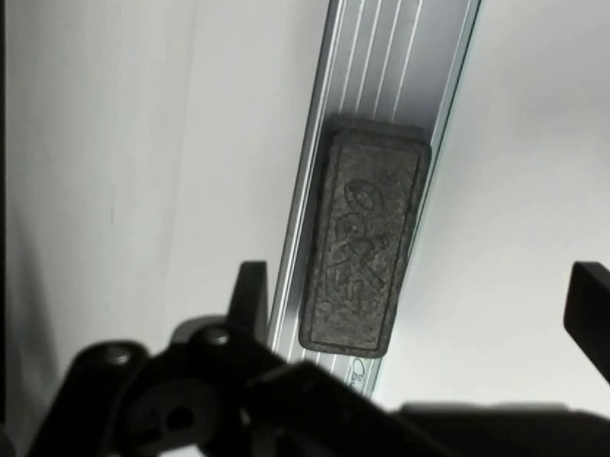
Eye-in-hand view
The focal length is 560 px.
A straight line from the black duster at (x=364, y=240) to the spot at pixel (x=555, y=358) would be 105 millimeters long.
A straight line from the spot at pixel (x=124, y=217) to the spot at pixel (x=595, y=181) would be 536 millimeters long.
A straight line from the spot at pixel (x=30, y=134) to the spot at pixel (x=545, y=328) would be 987 millimeters long.
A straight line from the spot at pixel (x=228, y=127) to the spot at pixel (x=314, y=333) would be 226 millimeters long.
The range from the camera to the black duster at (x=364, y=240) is 277 millimeters.
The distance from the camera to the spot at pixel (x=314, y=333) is 296 millimeters.
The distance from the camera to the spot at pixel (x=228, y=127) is 459 millimeters.
